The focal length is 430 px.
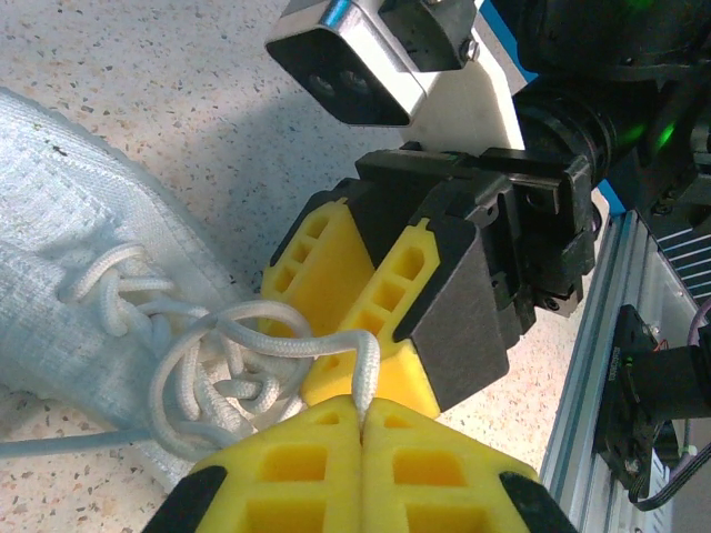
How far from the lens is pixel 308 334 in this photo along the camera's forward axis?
13.5 cm

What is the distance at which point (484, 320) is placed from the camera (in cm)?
13.0

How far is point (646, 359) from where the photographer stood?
0.40 m

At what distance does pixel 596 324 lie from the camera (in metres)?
0.44

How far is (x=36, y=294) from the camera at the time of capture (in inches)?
4.94

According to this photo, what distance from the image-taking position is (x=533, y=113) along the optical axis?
0.562ft

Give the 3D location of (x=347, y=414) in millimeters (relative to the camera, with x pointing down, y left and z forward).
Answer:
(28, 2, 81)

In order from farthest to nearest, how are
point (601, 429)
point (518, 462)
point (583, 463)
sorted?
point (601, 429) → point (583, 463) → point (518, 462)

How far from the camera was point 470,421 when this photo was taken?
279 millimetres

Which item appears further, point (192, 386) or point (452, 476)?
point (192, 386)

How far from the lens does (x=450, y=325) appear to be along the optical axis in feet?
0.40

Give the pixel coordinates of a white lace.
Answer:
(358, 372)

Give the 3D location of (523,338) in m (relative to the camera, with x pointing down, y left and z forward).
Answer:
(0.058, -0.135, 0.347)

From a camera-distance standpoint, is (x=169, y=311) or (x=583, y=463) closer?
(x=169, y=311)

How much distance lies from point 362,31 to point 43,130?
128 mm

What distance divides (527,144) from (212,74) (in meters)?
0.18

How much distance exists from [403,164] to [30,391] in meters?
0.15

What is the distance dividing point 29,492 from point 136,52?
20.1 centimetres
